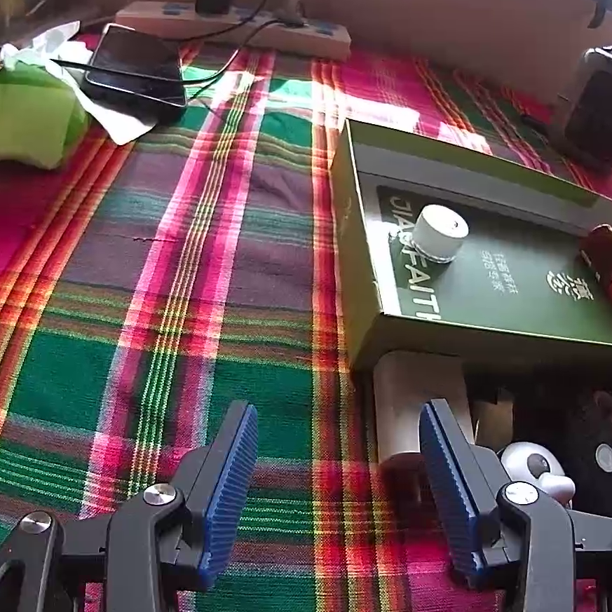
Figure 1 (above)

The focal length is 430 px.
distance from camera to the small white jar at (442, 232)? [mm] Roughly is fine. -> 212 mm.
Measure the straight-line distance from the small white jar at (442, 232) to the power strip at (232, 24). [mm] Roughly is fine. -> 335 mm.
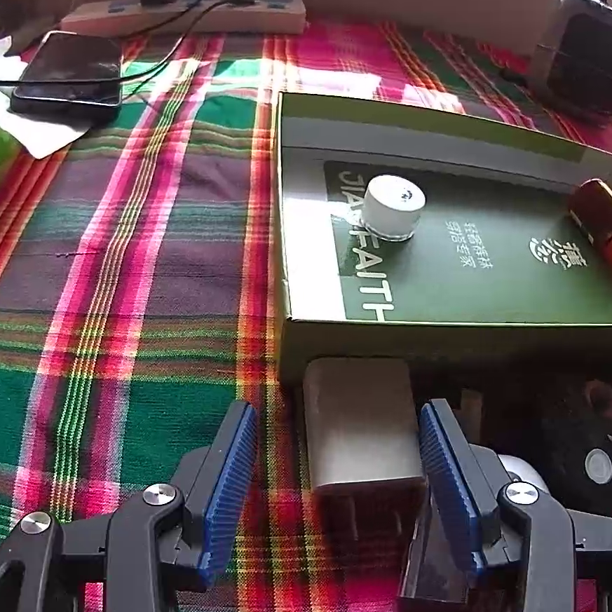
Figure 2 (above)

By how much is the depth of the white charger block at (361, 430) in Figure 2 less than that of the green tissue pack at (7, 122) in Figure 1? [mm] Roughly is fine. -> 46 mm.
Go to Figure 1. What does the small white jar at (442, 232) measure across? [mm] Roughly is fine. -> 27 mm.
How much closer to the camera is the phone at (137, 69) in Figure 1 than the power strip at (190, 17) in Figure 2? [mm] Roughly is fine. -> 85 mm.
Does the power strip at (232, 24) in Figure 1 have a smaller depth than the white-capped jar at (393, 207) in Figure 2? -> No.
